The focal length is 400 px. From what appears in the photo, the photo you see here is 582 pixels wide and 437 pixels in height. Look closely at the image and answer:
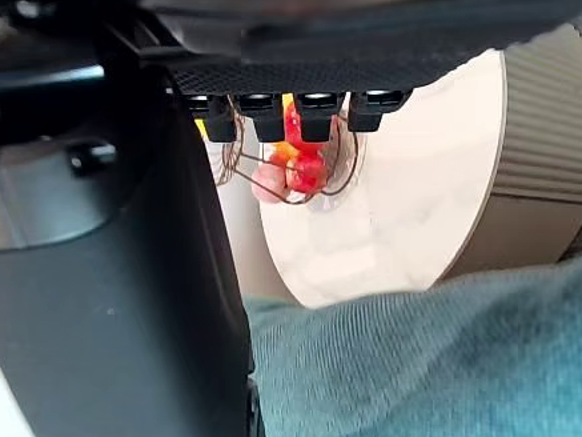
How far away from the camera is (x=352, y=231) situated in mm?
616

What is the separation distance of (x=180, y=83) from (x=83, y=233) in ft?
0.12

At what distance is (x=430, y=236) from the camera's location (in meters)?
0.51

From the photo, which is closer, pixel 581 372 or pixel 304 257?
pixel 581 372

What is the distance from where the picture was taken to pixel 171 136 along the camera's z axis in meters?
0.06

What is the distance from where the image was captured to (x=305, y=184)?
679 millimetres

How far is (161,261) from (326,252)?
60.4 cm

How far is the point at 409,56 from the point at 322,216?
0.61 m

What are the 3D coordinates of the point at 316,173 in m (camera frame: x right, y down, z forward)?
(0.044, -0.076, 0.674)

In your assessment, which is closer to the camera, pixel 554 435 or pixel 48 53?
pixel 48 53

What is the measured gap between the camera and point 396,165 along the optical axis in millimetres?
569

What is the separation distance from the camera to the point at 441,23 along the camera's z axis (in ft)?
0.17

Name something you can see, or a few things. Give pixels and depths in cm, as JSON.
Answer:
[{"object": "cushion", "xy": [477, 387], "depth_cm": 14.7}]

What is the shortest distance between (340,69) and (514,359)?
0.12 m

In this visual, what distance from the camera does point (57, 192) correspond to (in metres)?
0.05

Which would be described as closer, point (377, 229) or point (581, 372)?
point (581, 372)

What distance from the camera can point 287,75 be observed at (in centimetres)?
7.7

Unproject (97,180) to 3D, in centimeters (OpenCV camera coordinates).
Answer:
(-2.4, -0.5, 4.8)
